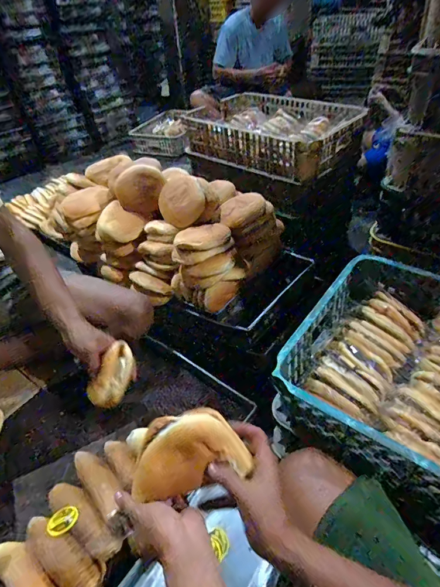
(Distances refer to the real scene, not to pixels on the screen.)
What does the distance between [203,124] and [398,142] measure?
2.534 feet

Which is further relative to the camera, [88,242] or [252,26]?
[252,26]

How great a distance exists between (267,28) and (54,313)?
2.257 metres

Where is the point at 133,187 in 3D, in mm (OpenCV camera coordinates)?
(-260, -316, 1064)

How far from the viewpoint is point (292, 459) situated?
2.003ft

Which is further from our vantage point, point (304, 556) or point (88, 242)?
point (88, 242)

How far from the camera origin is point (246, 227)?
95.8 cm

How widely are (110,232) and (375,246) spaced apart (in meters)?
0.720

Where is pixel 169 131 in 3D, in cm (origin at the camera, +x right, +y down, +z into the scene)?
(-37.7, -122.0, 268.2)

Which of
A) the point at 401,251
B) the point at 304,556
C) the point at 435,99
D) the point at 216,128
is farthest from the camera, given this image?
the point at 216,128

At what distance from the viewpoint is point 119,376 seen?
2.157 feet

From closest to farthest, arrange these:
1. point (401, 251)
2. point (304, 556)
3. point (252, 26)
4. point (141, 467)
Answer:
point (304, 556) → point (141, 467) → point (401, 251) → point (252, 26)

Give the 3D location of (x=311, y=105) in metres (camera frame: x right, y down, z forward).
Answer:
(0.375, -0.769, 1.458)

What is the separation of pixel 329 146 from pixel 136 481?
1.130 metres

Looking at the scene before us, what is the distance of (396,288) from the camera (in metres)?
0.843

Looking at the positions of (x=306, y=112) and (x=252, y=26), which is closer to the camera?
(x=306, y=112)

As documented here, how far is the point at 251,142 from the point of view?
47.64 inches

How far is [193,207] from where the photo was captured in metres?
0.952

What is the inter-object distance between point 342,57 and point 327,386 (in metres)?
2.443

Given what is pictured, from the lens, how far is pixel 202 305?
0.943 meters

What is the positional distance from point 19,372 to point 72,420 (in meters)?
0.195

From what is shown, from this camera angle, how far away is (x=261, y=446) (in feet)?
1.484

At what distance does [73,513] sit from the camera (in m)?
0.472
